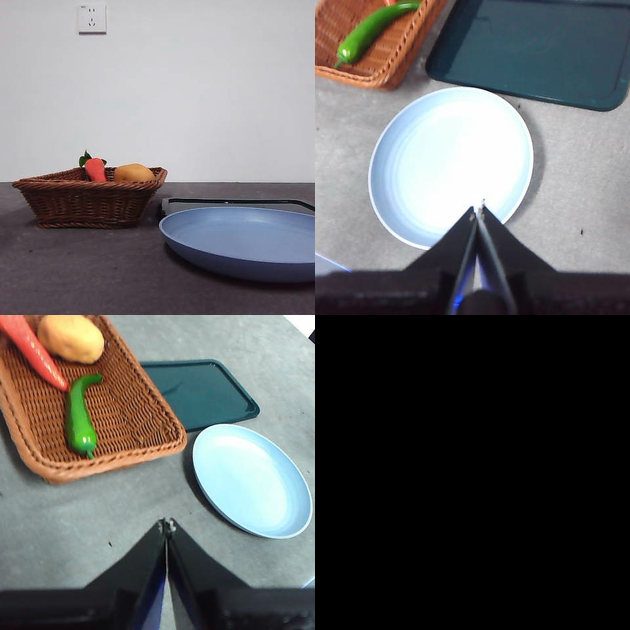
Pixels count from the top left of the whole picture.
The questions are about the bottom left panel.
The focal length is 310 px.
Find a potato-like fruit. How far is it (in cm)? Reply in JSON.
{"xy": [70, 337], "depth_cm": 42.3}
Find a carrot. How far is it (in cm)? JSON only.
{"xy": [24, 339], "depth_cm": 39.1}
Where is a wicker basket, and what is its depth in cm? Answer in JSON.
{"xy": [148, 449], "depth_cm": 35.1}
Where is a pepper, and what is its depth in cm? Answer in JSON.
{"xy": [81, 416], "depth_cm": 37.2}
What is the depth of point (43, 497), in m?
0.336
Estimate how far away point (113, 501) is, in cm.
36.6
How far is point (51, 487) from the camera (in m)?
0.346
